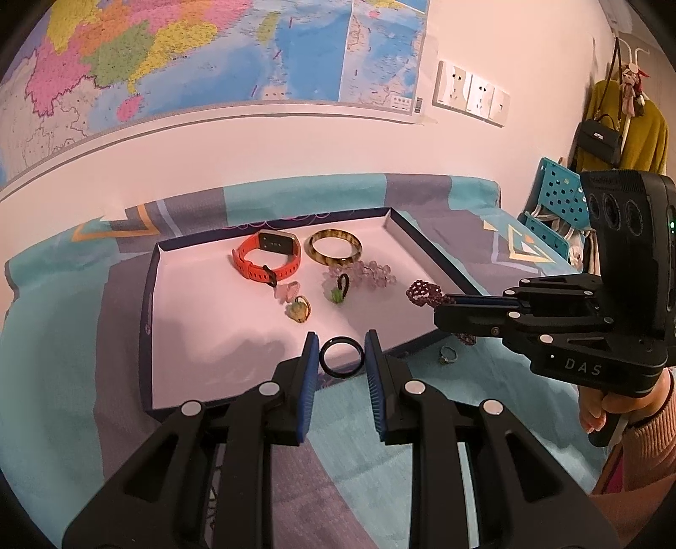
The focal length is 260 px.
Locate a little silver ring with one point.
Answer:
(448, 355)

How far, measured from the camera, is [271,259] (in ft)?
0.906

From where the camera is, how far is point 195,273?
0.795 feet

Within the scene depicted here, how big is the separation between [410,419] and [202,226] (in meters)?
0.336

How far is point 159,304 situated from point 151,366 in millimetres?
77

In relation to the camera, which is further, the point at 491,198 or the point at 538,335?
the point at 491,198

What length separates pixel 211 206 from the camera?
0.989 ft

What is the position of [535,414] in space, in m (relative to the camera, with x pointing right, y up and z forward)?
(0.181, -0.132, 0.162)

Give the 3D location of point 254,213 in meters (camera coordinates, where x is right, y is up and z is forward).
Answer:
(-0.117, 0.081, 0.337)

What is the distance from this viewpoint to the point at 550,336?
3.58 inches

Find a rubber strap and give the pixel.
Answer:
(268,262)

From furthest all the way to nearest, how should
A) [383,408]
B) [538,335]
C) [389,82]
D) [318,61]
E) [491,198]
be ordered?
[491,198]
[389,82]
[318,61]
[538,335]
[383,408]

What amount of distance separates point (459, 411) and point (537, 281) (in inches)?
5.30

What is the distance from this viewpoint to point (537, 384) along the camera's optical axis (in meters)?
0.187

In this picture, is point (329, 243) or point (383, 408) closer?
point (383, 408)

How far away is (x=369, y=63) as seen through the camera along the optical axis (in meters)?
0.280

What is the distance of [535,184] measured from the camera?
685 mm

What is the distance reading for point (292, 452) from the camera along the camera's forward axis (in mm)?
140

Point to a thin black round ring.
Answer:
[341,359]

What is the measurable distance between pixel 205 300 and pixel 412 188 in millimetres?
383

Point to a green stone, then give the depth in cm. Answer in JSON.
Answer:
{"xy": [337, 292], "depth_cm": 23.7}
